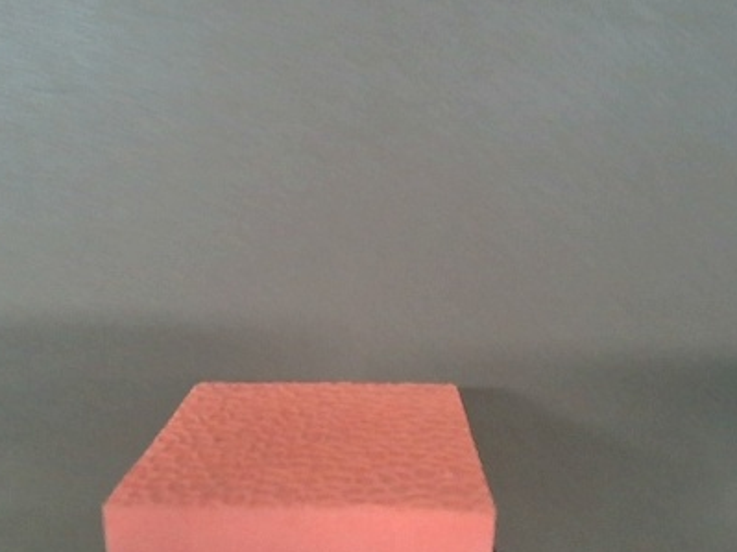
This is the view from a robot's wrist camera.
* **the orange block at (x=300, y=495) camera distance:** 118 millimeters
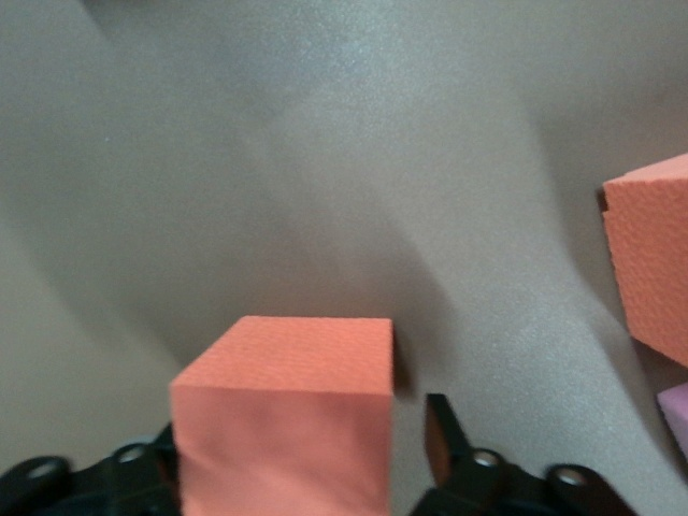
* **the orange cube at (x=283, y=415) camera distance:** 108 millimeters
